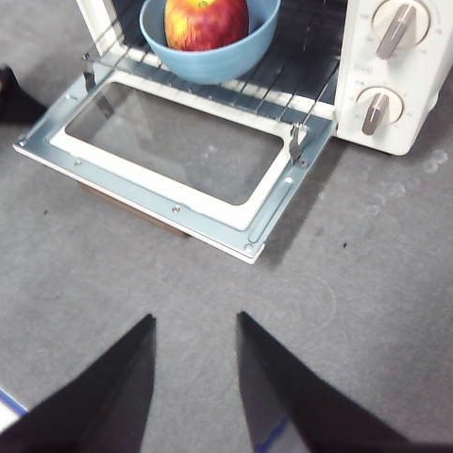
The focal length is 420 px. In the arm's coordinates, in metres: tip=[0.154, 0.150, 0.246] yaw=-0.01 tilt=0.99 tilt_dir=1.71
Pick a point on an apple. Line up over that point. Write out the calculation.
Apple: pixel (206, 23)
Spot straight below the gripper: (264, 442)
Gap right in the picture ≈ -0.008 m
Gap up in the picture ≈ 0.289 m
Picture right, in the arm's axes = (cos(yaw), sin(yaw)) = (cos(-0.01), sin(-0.01)) = (1.000, -0.010)
Picture up, in the arm's axes = (-sin(yaw), cos(yaw)) = (0.010, 1.000)
Move = gap right · picture right + gap up · picture up = -0.008 · (1.000, -0.010) + 0.289 · (0.010, 1.000) = (-0.005, 0.289) m
Goal = tip + move = (0.154, 0.150) + (-0.005, 0.289) = (0.149, 0.439) m
Length of the move = √((-0.005)² + 0.289²) = 0.289 m
Lined up to begin with (within 0.02 m)? 0.289 ≥ 0.02, so no
